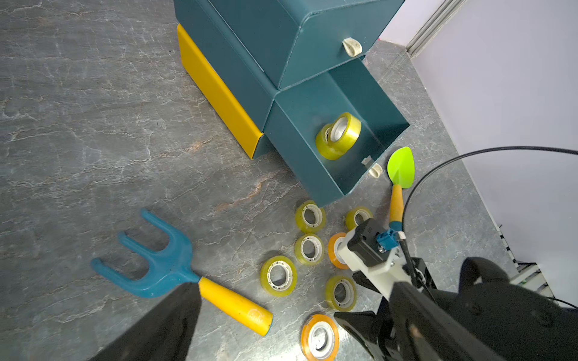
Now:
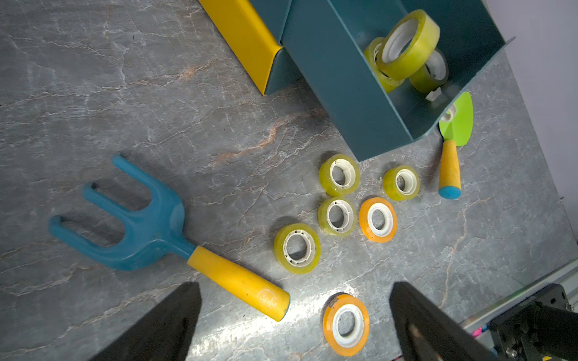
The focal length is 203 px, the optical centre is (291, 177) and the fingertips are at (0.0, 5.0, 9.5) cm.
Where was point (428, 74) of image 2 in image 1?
[364, 144]
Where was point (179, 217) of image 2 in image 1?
[188, 255]
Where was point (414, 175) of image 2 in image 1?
[369, 213]
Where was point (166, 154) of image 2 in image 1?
[178, 207]
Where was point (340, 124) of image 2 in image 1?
[303, 183]
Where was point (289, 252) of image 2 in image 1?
[272, 279]
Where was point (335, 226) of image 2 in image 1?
[308, 257]
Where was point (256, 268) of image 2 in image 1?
[247, 294]
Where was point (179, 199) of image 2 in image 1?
[188, 241]
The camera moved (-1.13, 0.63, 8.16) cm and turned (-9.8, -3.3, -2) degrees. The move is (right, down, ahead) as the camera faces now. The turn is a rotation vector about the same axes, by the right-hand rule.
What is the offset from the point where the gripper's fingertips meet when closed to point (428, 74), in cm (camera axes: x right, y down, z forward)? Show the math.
Same point in image 1: (364, 144)
Lens distortion: small
Corrected for the turn = (364, 144) rotated by (9.8, 3.3, 2) degrees = (383, 109)
Disparity in x = 383 - 428 = -45 px
Pixels from centre = 383 - 291 = 92 px
Depth = (focal length * move right - pixels from centre * move ahead) / disparity = (203 * (-1.13) - 92 * 8.16) / (-45) = (-229.39 - 750.72) / (-45) = -980.11 / (-45) = 21.8 cm
Right of the camera ~ 14.7 cm
Down from the camera ~ -10.4 cm
Offset = (right, down, depth) - fingertips = (14.7, -10.4, 21.8) - (0.0, 5.0, 9.5) = (14.7, -15.4, 12.3) cm
Between the fingers? no
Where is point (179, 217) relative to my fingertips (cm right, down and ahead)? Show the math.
Same point in image 1: (188, 255)
Lens distortion: small
Corrected for the turn = (188, 255) rotated by (9.8, 3.3, 2) degrees = (205, 213)
Disparity in x = 205 - 179 = 26 px
Pixels from centre = 205 - 291 = -86 px
Depth = (focal length * move right - pixels from centre * move ahead) / disparity = (203 * (-1.13) - (-86) * 8.16) / 26 = (-229.39 - (-701.76)) / 26 = 472.37 / 26 = 18.2 cm
Right of the camera ~ -10.0 cm
Down from the camera ~ 3.4 cm
Offset = (right, down, depth) - fingertips = (-10.0, 3.4, 18.2) - (0.0, 5.0, 9.5) = (-10.0, -1.6, 8.7) cm
Between the fingers? no
